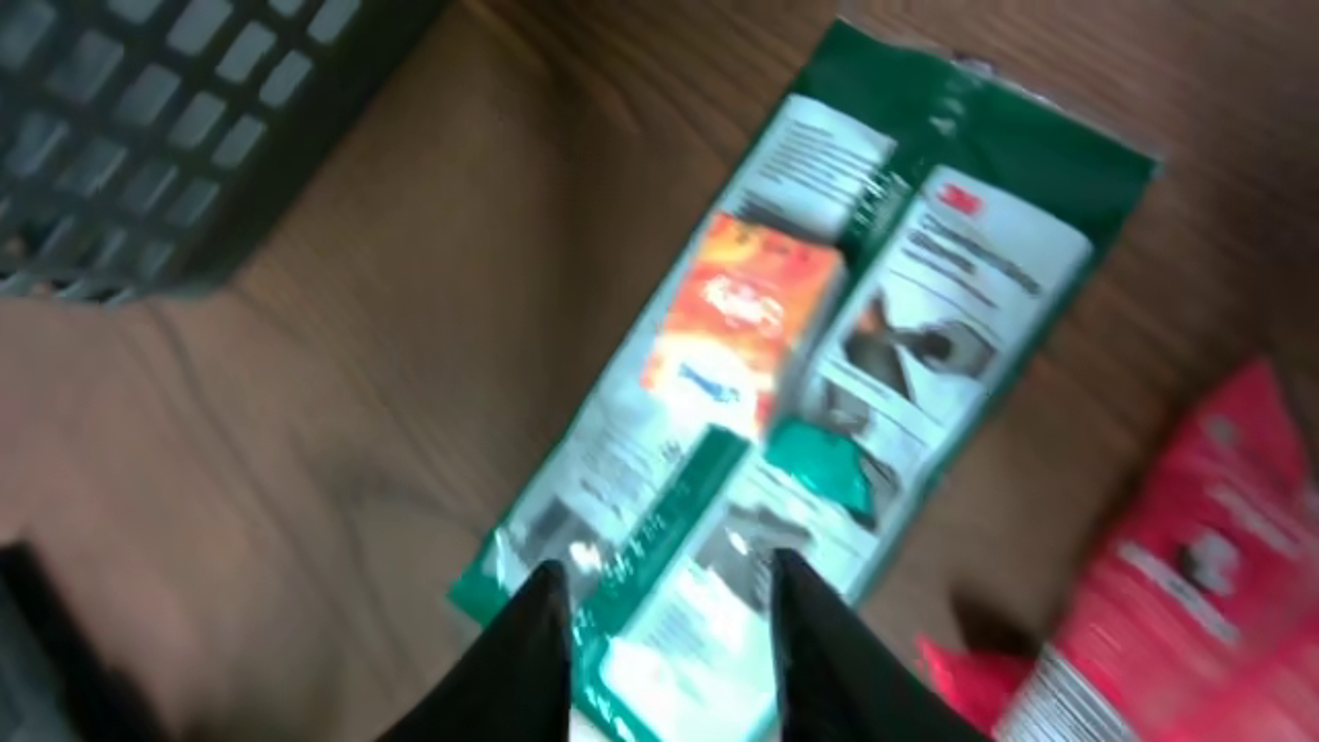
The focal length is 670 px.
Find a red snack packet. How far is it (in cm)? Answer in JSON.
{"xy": [1198, 590], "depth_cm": 18.0}
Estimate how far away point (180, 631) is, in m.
0.34
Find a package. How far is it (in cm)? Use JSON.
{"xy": [763, 277], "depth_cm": 23.6}
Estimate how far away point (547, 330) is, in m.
0.30
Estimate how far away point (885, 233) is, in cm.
25.5
